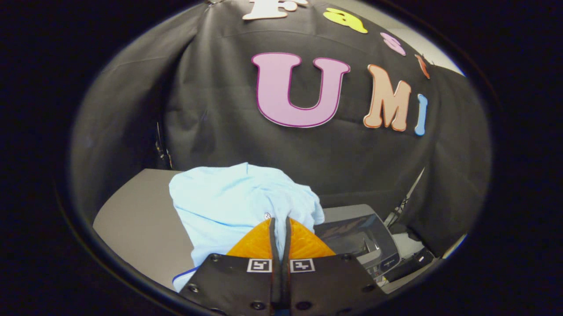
closer one (the point at (392, 220), the washing machine located at (360, 237)) - the washing machine located at (360, 237)
closer one (the point at (387, 153), the point at (371, 227)) - the point at (371, 227)
closer one (the point at (352, 154), the point at (348, 89)) - the point at (348, 89)
depth to the point at (188, 132) - 40.3 centimetres
distance from camera to the point at (171, 159) - 42.3 centimetres
distance from the point at (188, 132) to the washing machine located at (360, 237) - 70.5 centimetres
